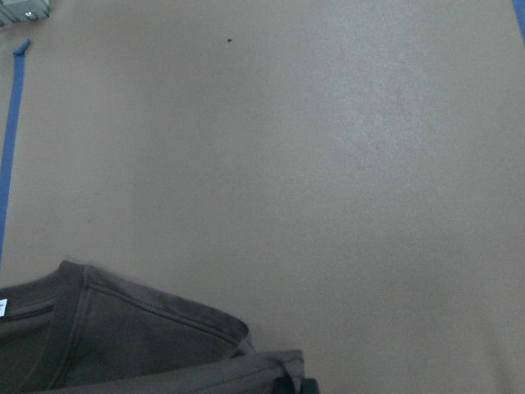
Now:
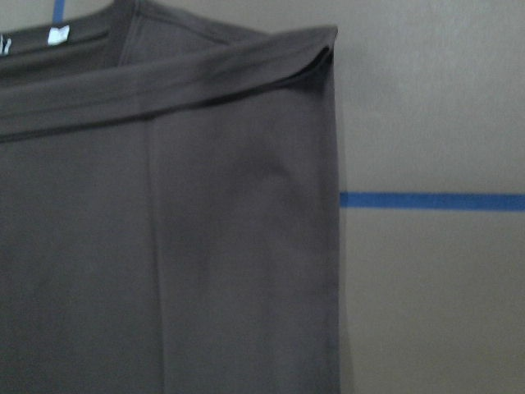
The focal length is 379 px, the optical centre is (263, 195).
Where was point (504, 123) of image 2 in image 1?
out of view
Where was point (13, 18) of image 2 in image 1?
out of view
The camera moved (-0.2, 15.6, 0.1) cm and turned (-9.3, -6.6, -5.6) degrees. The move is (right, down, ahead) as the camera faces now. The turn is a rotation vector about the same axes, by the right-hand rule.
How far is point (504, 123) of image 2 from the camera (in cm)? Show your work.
Same point in image 1: out of view, so can't triangulate
Estimated depth ≈ 22.2 cm
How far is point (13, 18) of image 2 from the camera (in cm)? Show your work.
Same point in image 1: out of view, so can't triangulate
Estimated depth ≈ 31.4 cm
